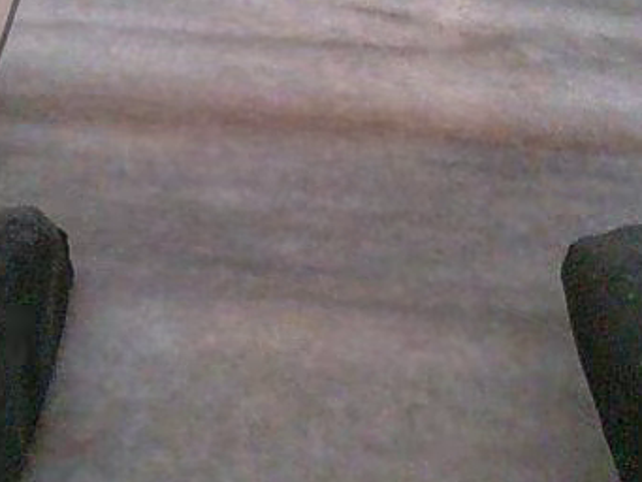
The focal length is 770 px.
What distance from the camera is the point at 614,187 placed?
0.120 meters

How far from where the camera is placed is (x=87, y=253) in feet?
0.320

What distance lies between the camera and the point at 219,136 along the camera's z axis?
11.3 cm

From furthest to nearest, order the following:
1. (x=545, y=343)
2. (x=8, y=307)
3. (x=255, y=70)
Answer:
(x=255, y=70), (x=545, y=343), (x=8, y=307)

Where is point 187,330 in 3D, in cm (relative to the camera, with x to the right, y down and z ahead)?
(-1.7, 1.1, 9.3)

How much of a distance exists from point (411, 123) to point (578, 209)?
0.028m

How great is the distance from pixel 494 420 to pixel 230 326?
0.108ft

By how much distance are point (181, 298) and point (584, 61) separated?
86 millimetres

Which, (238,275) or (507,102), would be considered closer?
(238,275)

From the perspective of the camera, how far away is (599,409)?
8.8 centimetres

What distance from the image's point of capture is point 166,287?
0.317 feet

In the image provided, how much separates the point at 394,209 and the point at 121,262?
0.039 metres

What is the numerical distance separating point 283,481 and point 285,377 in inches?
0.49

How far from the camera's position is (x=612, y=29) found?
14.4 cm

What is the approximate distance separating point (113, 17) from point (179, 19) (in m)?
0.011

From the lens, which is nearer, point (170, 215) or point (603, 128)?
point (170, 215)

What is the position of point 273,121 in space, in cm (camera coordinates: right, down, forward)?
(-0.8, -1.9, 11.6)

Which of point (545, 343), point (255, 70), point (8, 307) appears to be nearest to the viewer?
point (8, 307)

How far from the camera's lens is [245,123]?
0.115 metres

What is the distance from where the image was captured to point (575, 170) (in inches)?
4.75

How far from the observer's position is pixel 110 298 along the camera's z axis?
9.4cm

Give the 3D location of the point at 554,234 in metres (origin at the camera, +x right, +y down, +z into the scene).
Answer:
(0.033, -0.001, 0.112)

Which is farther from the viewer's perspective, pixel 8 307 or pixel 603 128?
pixel 603 128
